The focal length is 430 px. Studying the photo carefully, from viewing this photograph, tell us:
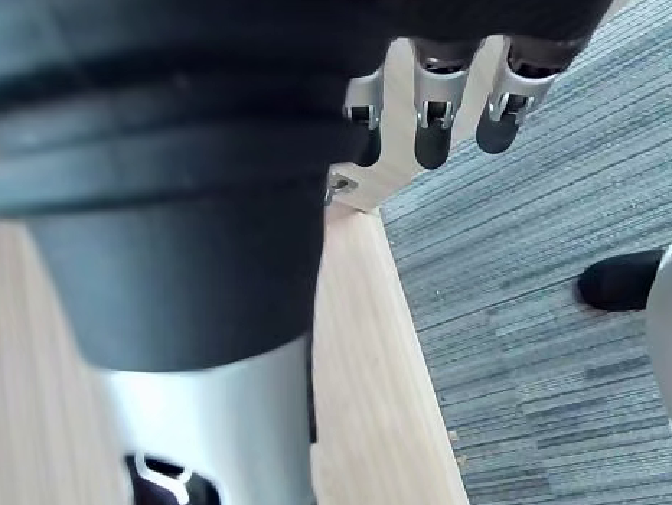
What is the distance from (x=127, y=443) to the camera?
0.064 metres

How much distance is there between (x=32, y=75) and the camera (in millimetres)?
47

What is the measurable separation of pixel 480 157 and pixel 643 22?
10.12 inches

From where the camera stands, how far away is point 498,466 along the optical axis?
58.1cm

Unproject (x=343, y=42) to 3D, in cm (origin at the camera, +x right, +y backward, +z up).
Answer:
(0.1, -5.8, 2.8)

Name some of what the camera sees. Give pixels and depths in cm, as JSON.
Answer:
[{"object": "open door", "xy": [2, 371], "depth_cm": 37.9}]

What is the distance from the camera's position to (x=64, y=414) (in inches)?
13.23

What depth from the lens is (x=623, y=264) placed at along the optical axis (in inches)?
19.88

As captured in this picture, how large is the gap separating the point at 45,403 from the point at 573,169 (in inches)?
24.66

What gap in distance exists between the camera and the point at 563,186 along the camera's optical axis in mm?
566

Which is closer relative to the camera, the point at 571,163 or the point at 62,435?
the point at 62,435

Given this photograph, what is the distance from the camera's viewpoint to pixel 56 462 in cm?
33.8

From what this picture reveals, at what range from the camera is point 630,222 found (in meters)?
0.518

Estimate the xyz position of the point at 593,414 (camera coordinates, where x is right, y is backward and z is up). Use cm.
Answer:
(32.6, -52.2, -20.6)

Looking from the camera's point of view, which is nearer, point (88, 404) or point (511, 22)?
point (511, 22)

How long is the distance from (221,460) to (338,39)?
0.060 metres

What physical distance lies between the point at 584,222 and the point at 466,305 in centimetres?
19.5

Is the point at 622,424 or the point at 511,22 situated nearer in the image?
the point at 511,22
